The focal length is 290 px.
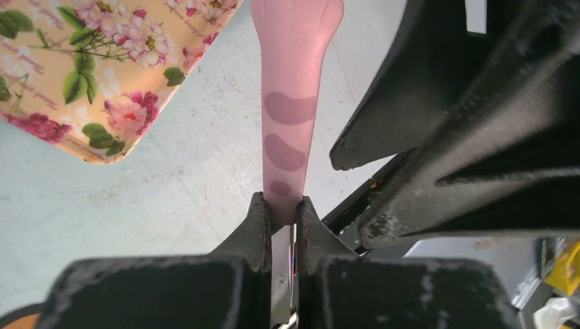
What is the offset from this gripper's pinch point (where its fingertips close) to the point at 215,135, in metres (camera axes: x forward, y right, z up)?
(0.139, -0.072, 0.047)

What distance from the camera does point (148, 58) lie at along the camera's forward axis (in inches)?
9.69

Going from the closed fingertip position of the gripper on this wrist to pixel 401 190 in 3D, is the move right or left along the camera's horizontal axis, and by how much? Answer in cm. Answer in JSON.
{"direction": "right", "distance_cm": 3.9}

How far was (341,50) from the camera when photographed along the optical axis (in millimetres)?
347

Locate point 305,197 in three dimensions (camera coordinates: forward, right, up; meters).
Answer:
(0.134, 0.006, -0.015)

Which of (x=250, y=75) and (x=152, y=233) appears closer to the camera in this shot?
(x=152, y=233)

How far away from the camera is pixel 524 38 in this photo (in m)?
0.075

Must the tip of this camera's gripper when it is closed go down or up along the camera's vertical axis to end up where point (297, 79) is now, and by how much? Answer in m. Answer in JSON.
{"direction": "up", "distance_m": 0.044}

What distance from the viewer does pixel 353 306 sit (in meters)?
0.031

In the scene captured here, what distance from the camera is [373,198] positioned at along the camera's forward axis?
0.416m

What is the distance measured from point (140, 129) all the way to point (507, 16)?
24.7 cm

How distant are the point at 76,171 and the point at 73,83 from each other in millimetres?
68

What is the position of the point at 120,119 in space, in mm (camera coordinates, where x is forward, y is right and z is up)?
(243, -143, 38)

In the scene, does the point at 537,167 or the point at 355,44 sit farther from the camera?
the point at 355,44

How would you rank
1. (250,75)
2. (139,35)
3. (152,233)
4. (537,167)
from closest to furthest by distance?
(537,167), (139,35), (152,233), (250,75)

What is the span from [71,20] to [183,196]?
16.3 cm

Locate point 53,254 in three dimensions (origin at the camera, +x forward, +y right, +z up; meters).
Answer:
(0.237, -0.195, -0.073)

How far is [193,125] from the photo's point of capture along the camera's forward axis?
27.6cm

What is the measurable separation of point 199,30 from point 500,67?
0.818 ft

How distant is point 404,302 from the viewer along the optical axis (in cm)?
3.1

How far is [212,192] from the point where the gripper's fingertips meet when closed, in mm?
166

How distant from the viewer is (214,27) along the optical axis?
0.262 meters

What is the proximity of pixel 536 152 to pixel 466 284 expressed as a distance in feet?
0.272

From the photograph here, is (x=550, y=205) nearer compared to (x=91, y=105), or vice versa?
(x=550, y=205)

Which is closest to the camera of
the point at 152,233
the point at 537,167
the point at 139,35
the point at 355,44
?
the point at 537,167

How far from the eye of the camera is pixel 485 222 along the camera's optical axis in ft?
0.336

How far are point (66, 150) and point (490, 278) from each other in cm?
26.7
